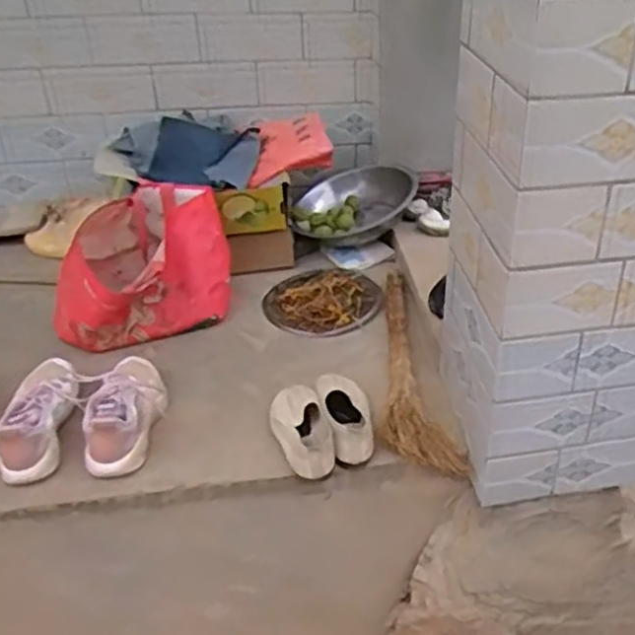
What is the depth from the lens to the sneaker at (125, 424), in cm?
127.7
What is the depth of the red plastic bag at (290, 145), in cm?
177.1
